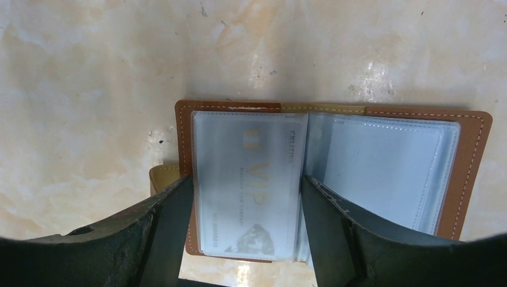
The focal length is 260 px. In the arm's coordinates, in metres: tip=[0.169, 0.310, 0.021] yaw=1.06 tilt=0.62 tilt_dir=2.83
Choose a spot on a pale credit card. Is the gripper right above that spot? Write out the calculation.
Pale credit card: at (249, 143)
Where the gripper would land: (246, 180)
Error right in the image ~ 0.001 m
Error up in the image ~ 0.022 m
Image right, in the arm's axes = (cos(yaw), sin(yaw)) = (cos(1.06), sin(1.06)) = (0.489, 0.872)
Image up, in the arm's axes = (-sin(yaw), cos(yaw)) = (-0.872, 0.489)
Move = error right * image right + error up * image up = 0.001 * (0.489, 0.872) + 0.022 * (-0.872, 0.489) = (-0.019, 0.012) m
New position = tip + move = (0.169, 0.310) + (-0.019, 0.012) = (0.150, 0.322) m
Length of the move = sqrt((-0.019)**2 + 0.012**2) = 0.022 m
Lined up (within 0.02 m)? 0.022 >= 0.02, so no
